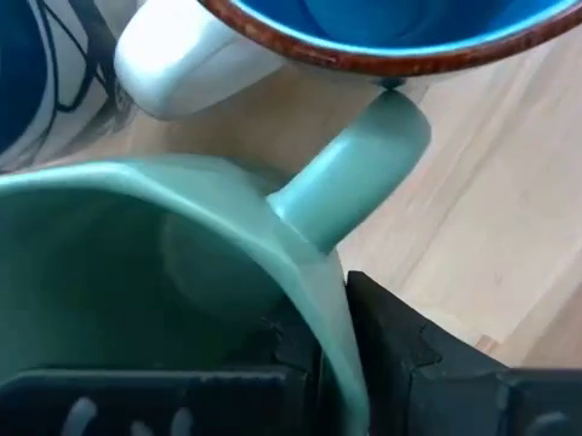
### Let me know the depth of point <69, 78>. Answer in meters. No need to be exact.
Somewhere near 0.11 meters.

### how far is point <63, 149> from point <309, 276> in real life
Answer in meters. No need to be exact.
They're about 0.10 meters apart.

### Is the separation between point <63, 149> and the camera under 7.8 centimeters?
no

